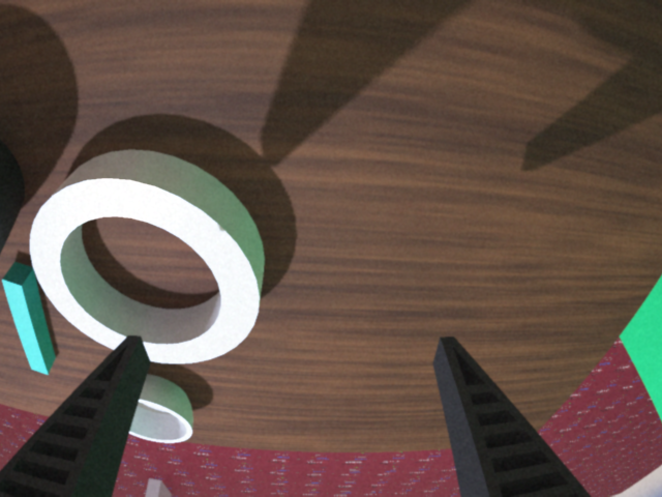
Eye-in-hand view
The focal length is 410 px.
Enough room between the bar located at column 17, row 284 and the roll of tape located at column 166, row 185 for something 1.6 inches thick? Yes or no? no
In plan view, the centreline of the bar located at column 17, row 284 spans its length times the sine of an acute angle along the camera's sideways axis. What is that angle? about 21 degrees
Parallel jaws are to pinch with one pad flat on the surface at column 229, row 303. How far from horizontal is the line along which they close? about 90 degrees
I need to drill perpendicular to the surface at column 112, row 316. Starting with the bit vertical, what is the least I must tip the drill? about 90 degrees
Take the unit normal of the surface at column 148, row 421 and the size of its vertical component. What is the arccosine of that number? about 75 degrees
